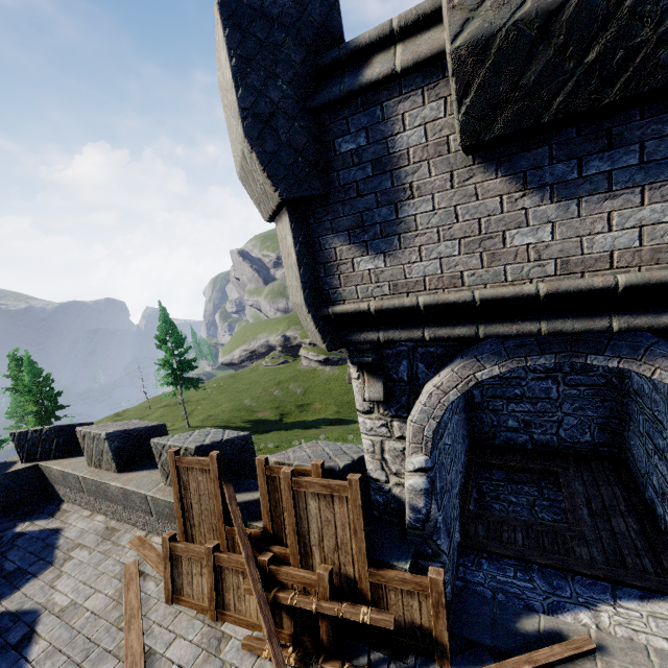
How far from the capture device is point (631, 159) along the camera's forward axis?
8.16 feet

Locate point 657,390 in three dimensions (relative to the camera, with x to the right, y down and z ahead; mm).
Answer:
(4923, 867, 5090)

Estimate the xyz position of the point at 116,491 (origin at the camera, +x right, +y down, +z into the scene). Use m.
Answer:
(-4.79, 3.46, 7.35)

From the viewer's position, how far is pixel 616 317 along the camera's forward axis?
9.32 ft

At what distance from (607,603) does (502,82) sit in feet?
20.4

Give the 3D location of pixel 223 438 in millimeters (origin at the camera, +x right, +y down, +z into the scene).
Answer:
(-2238, 2132, 6789)

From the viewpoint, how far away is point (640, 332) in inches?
119

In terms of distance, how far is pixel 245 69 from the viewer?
10.5 feet

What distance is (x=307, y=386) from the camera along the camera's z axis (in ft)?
172

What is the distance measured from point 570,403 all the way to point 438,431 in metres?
4.37

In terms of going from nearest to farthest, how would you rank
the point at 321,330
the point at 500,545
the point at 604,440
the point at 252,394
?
the point at 321,330 → the point at 500,545 → the point at 604,440 → the point at 252,394

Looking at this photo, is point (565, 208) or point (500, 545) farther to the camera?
point (500, 545)

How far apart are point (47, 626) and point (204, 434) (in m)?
3.65

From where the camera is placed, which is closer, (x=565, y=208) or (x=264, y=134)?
(x=565, y=208)

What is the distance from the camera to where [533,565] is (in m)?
5.10

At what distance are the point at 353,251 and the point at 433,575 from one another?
12.9ft

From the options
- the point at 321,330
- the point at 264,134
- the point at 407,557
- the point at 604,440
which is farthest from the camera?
the point at 604,440

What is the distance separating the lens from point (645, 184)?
2.49 m

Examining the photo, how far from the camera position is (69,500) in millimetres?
8758

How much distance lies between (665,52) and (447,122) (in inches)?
54.3

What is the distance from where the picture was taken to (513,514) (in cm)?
830

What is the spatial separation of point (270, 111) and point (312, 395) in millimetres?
48125

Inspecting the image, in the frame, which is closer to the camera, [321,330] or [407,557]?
[321,330]
